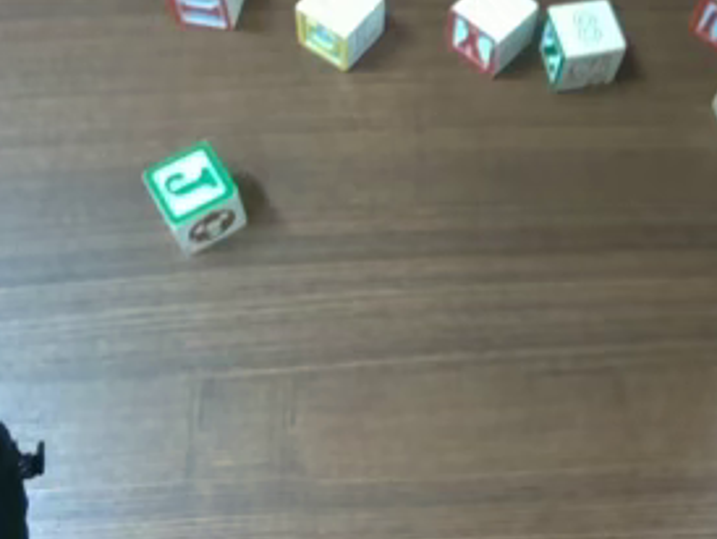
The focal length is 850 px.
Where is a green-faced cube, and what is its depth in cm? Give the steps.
Location: (189, 184)
Endpoints: (174, 154), (220, 239)
Size in the image = sqrt((220 - 174)**2 + (239 - 154)**2) = 97 px
True size ~ 4.0 cm
Depth = focal length * true size / size in the image = 850 * 4.0 / 97 = 35.1 cm
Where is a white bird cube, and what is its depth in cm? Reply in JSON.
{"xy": [341, 9], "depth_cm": 39.3}
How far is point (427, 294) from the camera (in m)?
0.36
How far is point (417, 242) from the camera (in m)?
0.37
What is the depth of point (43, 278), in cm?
35.4
